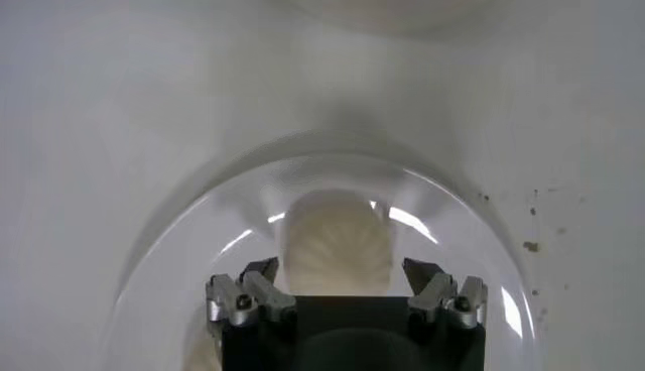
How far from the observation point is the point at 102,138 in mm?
242

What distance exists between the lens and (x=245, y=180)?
0.23 meters

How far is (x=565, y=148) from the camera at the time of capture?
11.17 inches

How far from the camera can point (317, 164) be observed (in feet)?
0.76

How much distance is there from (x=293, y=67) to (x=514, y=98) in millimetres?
187

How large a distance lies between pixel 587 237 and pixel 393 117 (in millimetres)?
201

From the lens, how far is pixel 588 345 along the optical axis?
28.5 centimetres

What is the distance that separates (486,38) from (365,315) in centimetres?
25.1

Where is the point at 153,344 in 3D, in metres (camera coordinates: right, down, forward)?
(-0.121, 0.111, 0.230)

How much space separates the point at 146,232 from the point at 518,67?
32.9cm

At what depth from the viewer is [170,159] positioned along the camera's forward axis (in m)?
0.25

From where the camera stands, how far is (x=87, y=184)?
0.24 meters

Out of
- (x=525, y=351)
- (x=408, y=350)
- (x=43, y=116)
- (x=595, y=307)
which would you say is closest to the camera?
(x=408, y=350)

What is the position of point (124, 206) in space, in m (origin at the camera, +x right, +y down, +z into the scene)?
(-0.150, 0.014, 0.243)

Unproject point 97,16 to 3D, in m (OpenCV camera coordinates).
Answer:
(-0.170, -0.126, 0.243)

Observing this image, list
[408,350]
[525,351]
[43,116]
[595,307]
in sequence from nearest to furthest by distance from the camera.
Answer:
1. [408,350]
2. [43,116]
3. [525,351]
4. [595,307]

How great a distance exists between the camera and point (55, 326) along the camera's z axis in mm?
237

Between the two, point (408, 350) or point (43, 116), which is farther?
point (43, 116)

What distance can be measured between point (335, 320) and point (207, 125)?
0.18 metres

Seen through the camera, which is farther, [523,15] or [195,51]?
[523,15]

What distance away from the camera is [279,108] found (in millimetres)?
257

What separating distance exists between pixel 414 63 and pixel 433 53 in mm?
18

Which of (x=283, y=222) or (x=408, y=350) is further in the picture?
(x=283, y=222)
